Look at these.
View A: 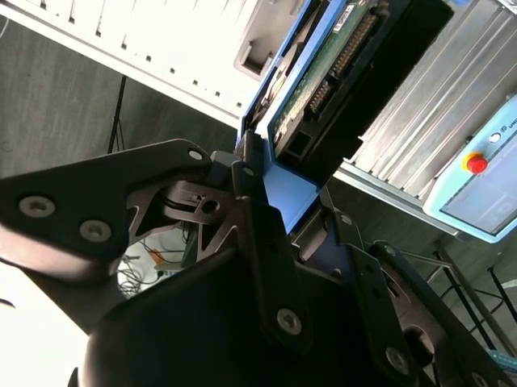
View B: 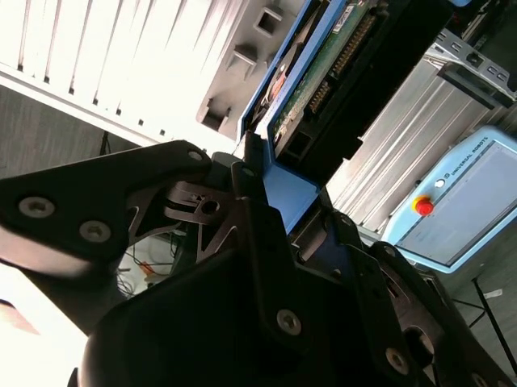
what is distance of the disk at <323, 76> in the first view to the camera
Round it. Estimated at 0.12 m.
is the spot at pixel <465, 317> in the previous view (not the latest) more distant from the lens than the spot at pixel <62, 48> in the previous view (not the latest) Yes.
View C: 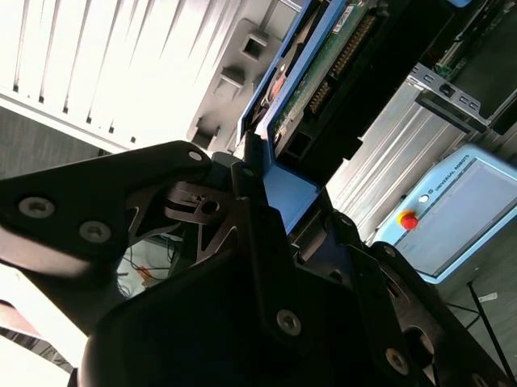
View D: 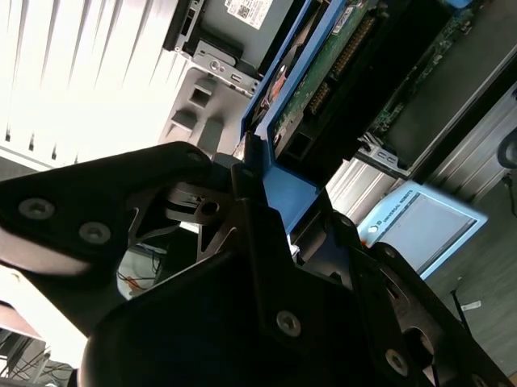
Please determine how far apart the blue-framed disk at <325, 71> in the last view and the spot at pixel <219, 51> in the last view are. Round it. I'd say 0.25 m.
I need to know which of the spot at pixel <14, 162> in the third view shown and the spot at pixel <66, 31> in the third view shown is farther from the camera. I think the spot at pixel <14, 162> in the third view shown.
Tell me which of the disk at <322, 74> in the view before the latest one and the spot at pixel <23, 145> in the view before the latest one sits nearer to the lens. Going with the disk at <322, 74> in the view before the latest one.
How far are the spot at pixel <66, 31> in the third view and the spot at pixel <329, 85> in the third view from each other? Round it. I get 0.52 m.
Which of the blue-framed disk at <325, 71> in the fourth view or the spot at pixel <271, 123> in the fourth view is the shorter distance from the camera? The blue-framed disk at <325, 71> in the fourth view, by the look of it.
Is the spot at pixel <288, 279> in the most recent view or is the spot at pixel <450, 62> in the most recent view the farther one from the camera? The spot at pixel <450, 62> in the most recent view is more distant.
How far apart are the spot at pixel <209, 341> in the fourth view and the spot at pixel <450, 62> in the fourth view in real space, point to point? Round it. They're about 0.54 m apart.
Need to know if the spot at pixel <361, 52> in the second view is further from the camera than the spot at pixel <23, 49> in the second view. No.
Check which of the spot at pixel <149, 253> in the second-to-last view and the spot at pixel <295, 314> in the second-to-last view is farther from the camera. The spot at pixel <149, 253> in the second-to-last view, I'd say.
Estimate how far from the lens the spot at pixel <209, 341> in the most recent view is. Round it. About 0.06 m from the camera.
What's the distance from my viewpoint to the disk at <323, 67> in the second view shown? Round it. Roughly 0.13 m.
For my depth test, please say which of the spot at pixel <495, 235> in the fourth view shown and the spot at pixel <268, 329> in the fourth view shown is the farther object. The spot at pixel <495, 235> in the fourth view shown is more distant.
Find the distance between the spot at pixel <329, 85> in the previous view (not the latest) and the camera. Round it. Close to 0.12 m.
